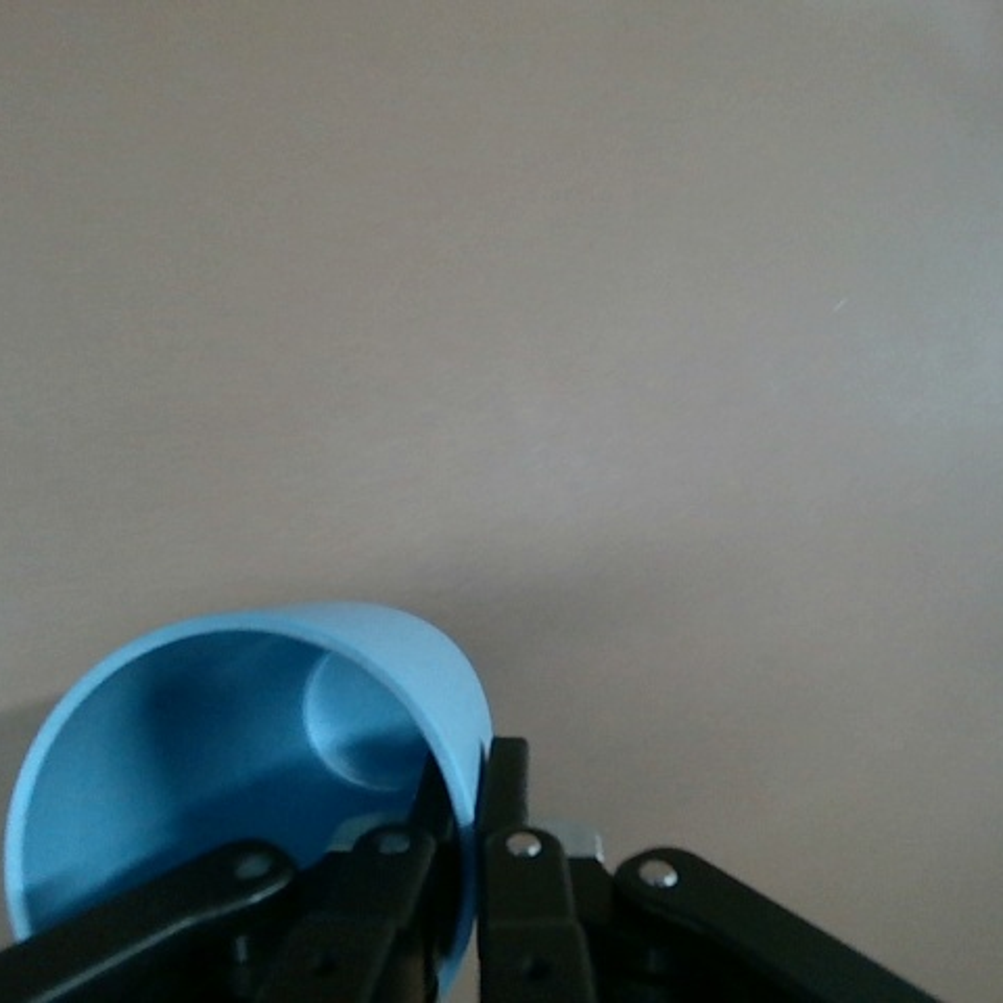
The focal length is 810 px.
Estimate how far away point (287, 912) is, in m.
0.109
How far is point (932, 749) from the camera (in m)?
0.400
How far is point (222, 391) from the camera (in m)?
0.262
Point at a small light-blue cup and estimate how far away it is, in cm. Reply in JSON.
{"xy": [278, 726], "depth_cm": 20.2}
